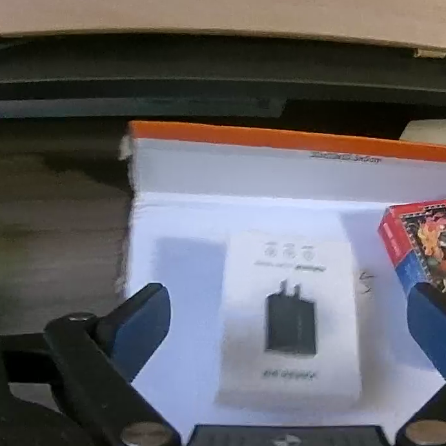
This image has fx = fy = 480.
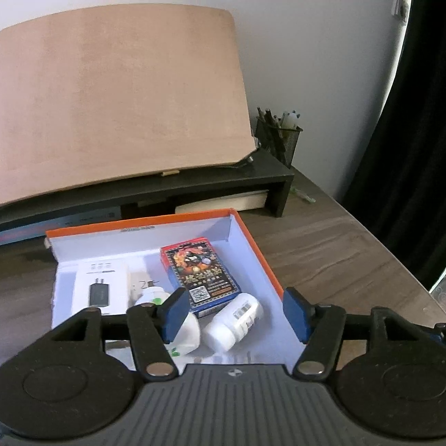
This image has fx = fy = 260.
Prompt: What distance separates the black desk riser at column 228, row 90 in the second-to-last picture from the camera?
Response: About 217 mm from the camera.

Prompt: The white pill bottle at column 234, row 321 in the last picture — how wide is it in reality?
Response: Something like 32 mm.

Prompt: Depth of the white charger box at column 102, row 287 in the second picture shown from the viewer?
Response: About 216 mm.

